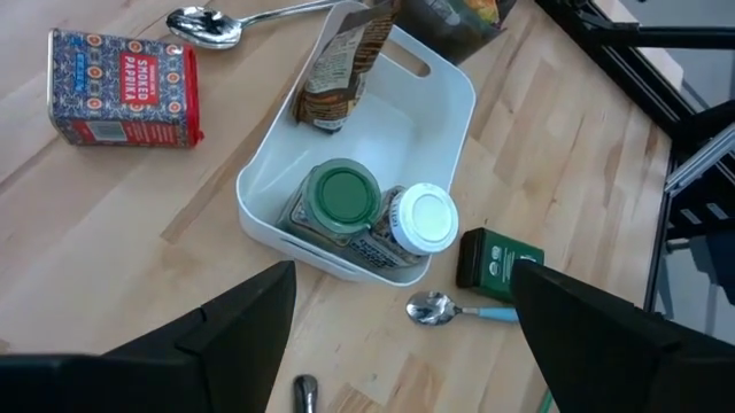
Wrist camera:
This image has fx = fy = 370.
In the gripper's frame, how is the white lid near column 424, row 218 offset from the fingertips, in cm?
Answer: Shift 2.2 cm right, 2.7 cm down and 11.6 cm forward.
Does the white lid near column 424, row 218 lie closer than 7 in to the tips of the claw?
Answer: yes
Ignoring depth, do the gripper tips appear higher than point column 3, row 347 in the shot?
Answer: Yes.
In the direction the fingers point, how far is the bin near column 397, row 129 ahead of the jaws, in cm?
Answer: About 28.1 cm, forward only.
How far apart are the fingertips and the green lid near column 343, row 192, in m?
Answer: It's 0.107 m.
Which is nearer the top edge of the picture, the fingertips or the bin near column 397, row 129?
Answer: The bin near column 397, row 129 is closer to the top edge than the fingertips.
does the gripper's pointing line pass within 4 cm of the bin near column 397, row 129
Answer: yes
